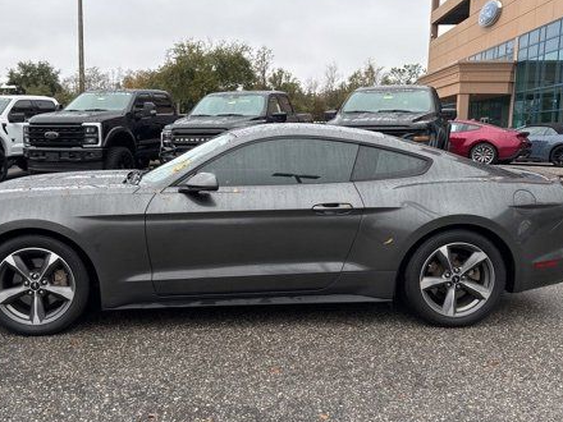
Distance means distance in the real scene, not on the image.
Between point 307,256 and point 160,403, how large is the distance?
1.48 m

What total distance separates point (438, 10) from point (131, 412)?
59779 millimetres

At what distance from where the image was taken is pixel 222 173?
4.14 meters

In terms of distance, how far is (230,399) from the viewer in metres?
3.16

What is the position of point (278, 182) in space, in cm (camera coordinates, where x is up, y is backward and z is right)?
(20, -416, -3)

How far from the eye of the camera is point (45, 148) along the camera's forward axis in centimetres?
1164

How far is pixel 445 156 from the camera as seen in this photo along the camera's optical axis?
14.9 ft

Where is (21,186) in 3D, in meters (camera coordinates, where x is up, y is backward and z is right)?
(0.19, -4.29, -1.96)

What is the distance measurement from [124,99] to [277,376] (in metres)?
10.5

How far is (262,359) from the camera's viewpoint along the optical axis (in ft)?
12.0

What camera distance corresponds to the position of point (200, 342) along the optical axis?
12.8 ft

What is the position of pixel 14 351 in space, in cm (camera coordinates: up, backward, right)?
(-91, -369, -172)

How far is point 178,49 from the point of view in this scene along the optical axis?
146ft

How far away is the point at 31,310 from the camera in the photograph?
12.8ft

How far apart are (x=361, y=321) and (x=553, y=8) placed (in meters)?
34.6

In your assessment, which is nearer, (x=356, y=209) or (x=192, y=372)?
(x=192, y=372)

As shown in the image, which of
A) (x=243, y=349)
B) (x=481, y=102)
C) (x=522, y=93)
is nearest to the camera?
(x=243, y=349)

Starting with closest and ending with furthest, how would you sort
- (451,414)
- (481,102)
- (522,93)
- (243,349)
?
(451,414) → (243,349) → (522,93) → (481,102)

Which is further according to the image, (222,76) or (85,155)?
(222,76)

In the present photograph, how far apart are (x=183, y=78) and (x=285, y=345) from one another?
41.6m

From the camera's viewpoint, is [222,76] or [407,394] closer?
[407,394]

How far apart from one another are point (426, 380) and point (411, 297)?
2.87 feet

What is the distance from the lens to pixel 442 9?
55.9 metres
